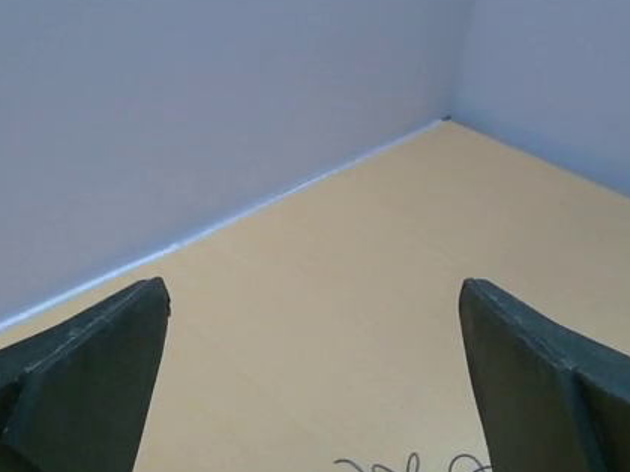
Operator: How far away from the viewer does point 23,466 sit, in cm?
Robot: Point 23,466 sits about 8.2 centimetres away.
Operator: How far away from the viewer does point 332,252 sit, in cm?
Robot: Point 332,252 sits about 67.9 centimetres away.
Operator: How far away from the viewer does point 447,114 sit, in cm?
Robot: Point 447,114 sits about 100.2 centimetres away.
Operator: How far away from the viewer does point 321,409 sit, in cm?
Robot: Point 321,409 sits about 50.4 centimetres away.
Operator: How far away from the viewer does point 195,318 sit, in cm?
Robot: Point 195,318 sits about 58.3 centimetres away.
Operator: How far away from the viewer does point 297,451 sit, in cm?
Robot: Point 297,451 sits about 47.1 centimetres away.
